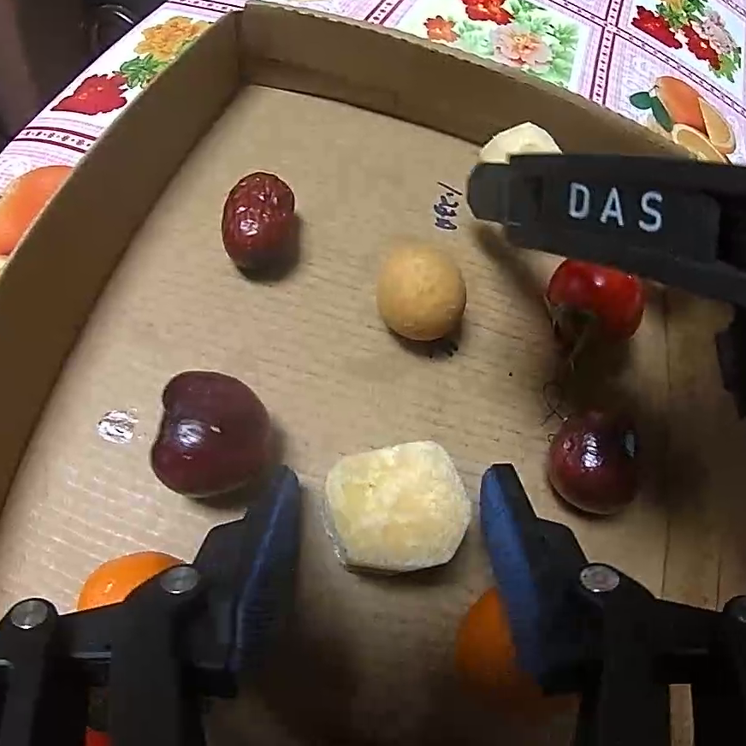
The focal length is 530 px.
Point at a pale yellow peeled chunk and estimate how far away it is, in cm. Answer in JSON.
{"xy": [396, 508], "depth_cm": 10.5}
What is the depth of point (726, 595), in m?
0.113
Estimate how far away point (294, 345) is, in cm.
14.7
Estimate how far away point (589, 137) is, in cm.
19.0
